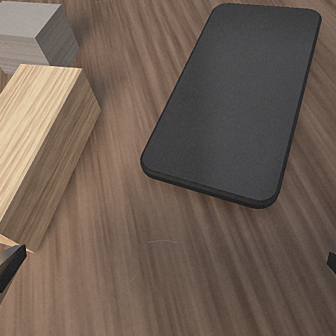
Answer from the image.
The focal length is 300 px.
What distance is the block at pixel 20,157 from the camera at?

15 centimeters

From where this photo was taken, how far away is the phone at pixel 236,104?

19 centimeters

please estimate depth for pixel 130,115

20 centimeters

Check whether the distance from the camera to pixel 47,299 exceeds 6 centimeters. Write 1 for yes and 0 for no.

1

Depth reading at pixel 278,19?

22 centimeters

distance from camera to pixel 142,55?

23 centimeters

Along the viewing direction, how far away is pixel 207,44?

22 centimeters

